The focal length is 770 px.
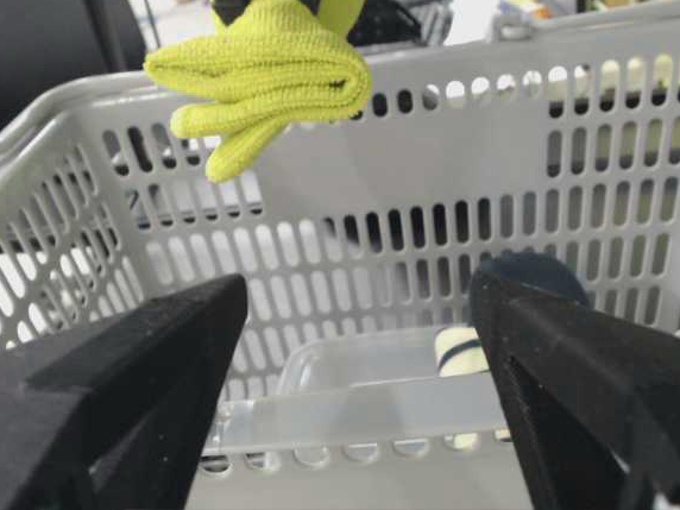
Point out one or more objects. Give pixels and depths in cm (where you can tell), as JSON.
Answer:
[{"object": "clear plastic container", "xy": [366, 357]}, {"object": "shopping basket", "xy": [634, 19], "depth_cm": 43.2}, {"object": "yellow cloth", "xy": [265, 74]}]

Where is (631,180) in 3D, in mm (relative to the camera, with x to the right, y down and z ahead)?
(183, -47, 484)

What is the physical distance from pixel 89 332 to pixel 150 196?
0.416 metres

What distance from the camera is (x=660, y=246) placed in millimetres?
514

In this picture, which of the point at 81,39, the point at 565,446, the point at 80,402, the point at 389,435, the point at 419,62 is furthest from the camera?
the point at 81,39

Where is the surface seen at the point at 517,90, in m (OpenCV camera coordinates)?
(0.105, -0.097, 0.458)

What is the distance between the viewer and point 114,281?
0.493 meters

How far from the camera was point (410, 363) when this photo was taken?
0.514 meters

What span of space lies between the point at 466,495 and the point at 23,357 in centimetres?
18.7

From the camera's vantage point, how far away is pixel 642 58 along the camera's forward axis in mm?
446

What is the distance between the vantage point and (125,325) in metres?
0.113

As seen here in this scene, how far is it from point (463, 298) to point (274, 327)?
13.4 centimetres

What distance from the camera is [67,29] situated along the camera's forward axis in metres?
0.970

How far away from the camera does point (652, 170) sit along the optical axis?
48.1 centimetres

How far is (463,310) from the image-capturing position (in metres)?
0.539

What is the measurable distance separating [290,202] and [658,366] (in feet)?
1.388

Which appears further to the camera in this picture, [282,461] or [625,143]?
[625,143]

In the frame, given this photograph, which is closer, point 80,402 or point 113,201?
point 80,402
